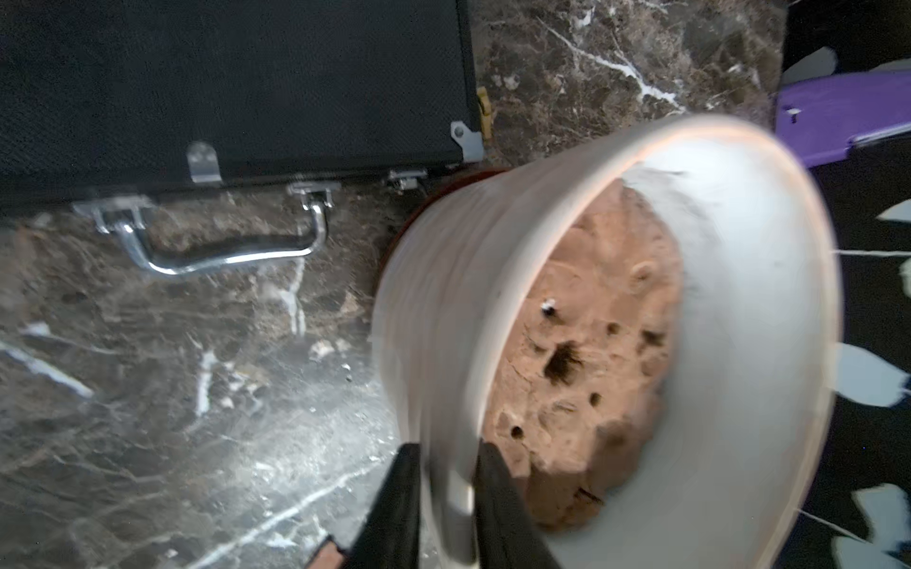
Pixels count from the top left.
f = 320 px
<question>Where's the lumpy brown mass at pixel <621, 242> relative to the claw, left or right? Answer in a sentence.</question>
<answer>With respect to the fingers, the lumpy brown mass at pixel <621, 242> is located on the right.</answer>
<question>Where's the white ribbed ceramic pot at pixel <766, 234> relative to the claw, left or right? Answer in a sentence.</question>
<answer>With respect to the fingers, the white ribbed ceramic pot at pixel <766, 234> is located on the right.</answer>
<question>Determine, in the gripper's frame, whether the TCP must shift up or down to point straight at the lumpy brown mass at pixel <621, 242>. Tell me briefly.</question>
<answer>It's up in the gripper's frame.</answer>
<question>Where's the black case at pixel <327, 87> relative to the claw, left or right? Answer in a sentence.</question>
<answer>With respect to the fingers, the black case at pixel <327, 87> is located on the left.</answer>
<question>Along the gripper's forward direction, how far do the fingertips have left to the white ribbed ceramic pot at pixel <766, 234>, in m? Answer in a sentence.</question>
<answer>The approach depth from the fingertips to the white ribbed ceramic pot at pixel <766, 234> is about 0.056 metres.</answer>
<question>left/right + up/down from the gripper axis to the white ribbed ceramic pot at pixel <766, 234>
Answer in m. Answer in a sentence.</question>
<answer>The gripper should go 0.125 metres to the right and 0.046 metres up.</answer>
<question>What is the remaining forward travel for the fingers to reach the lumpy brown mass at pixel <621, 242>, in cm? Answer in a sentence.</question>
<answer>Measured along the approach axis, the fingertips are short of the lumpy brown mass at pixel <621, 242> by 6.1 centimetres.</answer>
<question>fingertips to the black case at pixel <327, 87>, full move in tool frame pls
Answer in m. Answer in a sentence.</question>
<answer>It's 0.062 metres to the left, 0.095 metres up and 0.127 metres forward.</answer>
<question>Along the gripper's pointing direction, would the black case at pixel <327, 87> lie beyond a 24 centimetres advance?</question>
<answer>Nope</answer>
